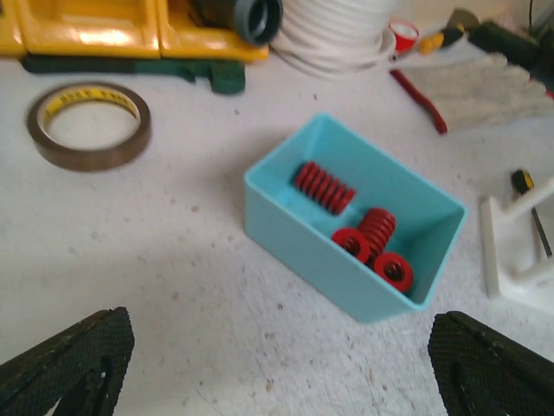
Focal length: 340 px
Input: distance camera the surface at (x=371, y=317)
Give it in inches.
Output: 9.7 inches.
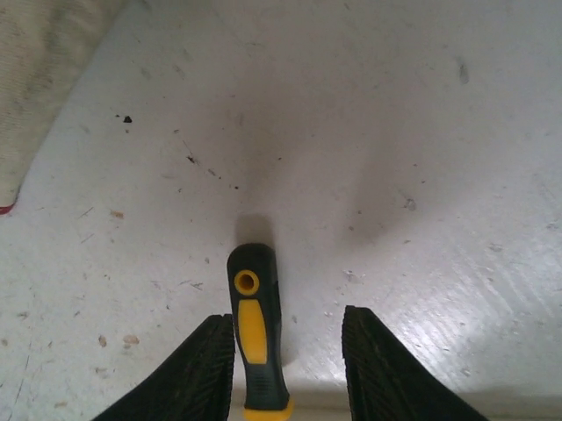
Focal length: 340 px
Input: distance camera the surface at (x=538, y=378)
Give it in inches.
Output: 4.4 inches.
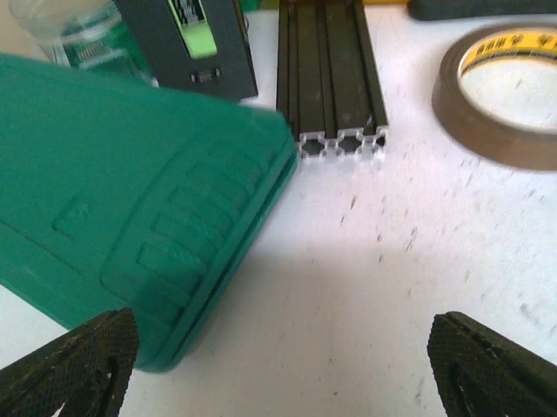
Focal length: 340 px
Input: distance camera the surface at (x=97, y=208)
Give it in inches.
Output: 5.6 inches.
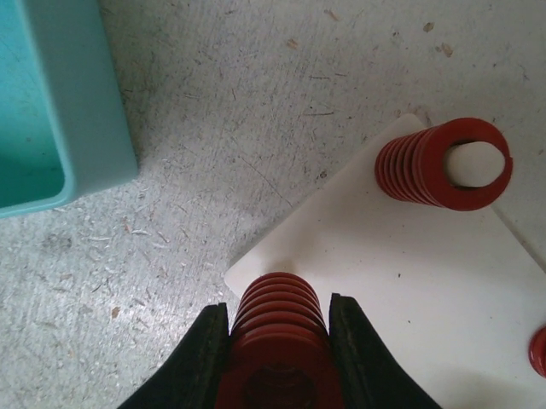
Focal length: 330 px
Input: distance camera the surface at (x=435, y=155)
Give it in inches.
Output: 4.2 inches.
